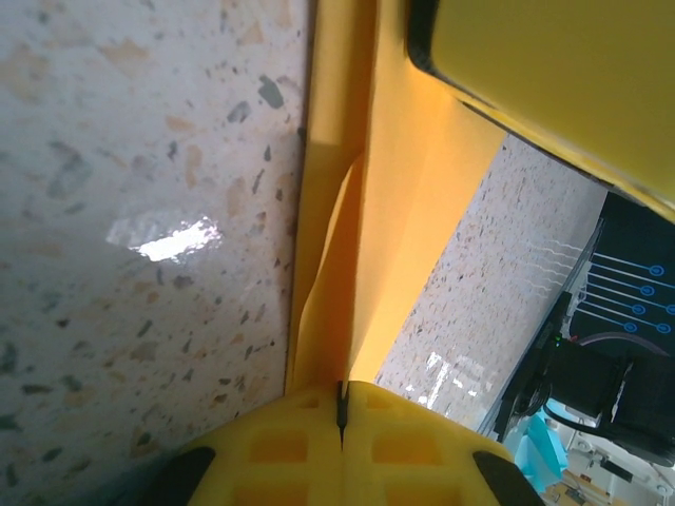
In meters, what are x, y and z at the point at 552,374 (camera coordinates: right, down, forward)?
(0.211, 0.120, 0.400)

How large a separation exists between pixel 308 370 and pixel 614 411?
0.396 meters

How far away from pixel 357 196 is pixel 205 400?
0.138 ft

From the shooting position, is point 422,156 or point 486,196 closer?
point 422,156

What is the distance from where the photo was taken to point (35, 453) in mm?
46

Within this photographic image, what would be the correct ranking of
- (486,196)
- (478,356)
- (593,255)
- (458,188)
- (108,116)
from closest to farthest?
(108,116)
(458,188)
(486,196)
(478,356)
(593,255)

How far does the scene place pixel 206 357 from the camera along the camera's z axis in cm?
6.2

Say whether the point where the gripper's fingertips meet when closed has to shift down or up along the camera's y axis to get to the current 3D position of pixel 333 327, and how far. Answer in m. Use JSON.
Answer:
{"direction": "up", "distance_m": 0.019}

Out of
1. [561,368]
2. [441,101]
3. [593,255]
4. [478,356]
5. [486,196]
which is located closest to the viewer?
[441,101]

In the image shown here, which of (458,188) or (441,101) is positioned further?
(458,188)

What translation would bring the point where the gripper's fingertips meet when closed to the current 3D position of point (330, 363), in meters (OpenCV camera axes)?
(-0.003, -0.011, -0.007)

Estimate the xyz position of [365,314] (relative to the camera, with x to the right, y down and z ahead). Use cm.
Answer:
(0.6, 1.4, 9.3)

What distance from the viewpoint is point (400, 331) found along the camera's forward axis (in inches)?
4.70

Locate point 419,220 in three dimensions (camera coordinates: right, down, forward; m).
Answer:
(0.021, -0.008, 0.103)

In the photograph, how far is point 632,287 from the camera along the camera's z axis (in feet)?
2.062

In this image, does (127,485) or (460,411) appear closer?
(127,485)

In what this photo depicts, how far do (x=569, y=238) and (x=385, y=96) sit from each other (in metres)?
0.359

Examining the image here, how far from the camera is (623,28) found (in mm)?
44

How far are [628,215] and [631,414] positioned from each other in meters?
0.361

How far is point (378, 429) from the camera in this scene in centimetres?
6.9

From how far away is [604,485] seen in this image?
387.4cm

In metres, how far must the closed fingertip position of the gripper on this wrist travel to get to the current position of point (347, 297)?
0.028

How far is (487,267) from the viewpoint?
174 millimetres

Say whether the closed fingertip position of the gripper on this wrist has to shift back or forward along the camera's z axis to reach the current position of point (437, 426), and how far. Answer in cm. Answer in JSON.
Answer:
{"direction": "back", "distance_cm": 2.4}

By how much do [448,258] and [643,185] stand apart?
84 mm

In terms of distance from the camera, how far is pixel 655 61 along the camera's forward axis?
0.044m

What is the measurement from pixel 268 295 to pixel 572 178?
0.274 m
